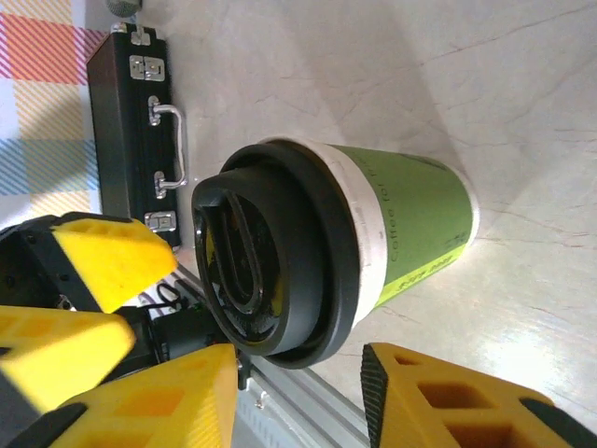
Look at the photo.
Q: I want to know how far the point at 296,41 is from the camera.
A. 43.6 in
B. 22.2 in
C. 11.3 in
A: C.
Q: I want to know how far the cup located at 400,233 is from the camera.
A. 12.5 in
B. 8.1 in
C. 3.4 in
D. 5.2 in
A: D.
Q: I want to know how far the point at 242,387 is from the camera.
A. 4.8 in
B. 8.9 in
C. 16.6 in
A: C.
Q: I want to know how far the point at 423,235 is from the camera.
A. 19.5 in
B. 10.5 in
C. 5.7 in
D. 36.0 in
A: C.
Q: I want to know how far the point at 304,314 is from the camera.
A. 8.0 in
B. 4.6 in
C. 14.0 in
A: B.
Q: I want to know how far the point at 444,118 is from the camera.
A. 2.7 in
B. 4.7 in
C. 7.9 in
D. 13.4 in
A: C.
